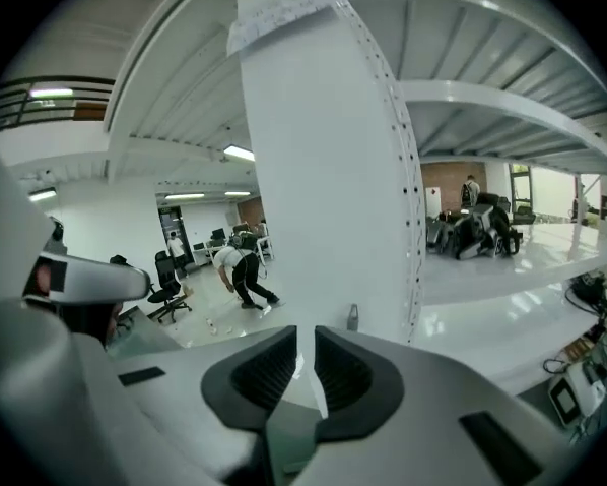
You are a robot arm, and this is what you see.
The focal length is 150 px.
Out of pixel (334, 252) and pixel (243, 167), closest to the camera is pixel (334, 252).
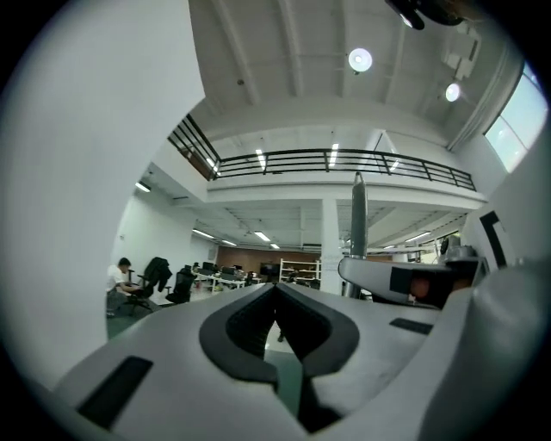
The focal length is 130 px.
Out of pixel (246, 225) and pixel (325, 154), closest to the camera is pixel (325, 154).
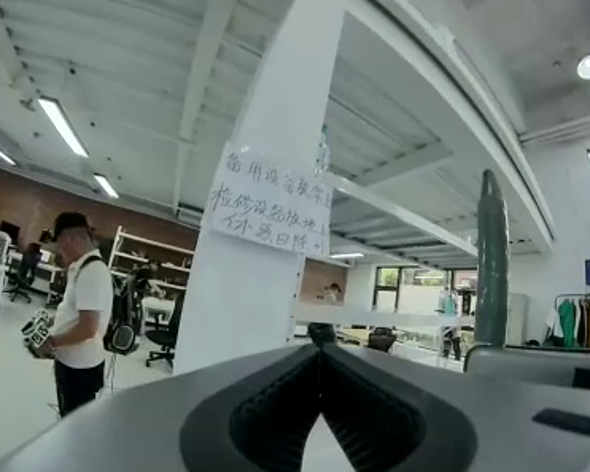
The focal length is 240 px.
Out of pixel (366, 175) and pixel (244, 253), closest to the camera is pixel (244, 253).
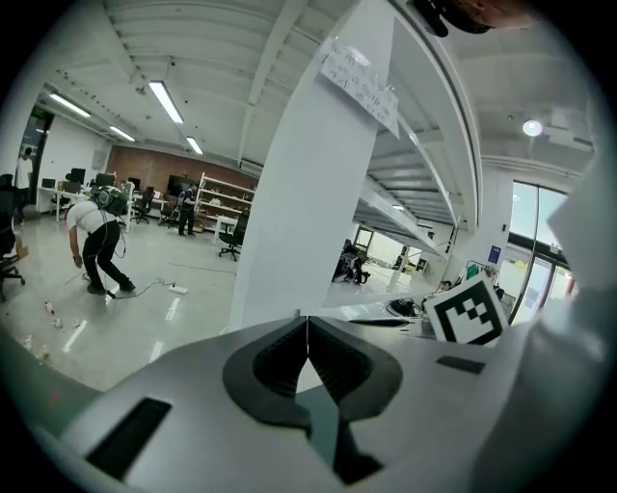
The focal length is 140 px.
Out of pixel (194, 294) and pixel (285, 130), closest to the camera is pixel (285, 130).
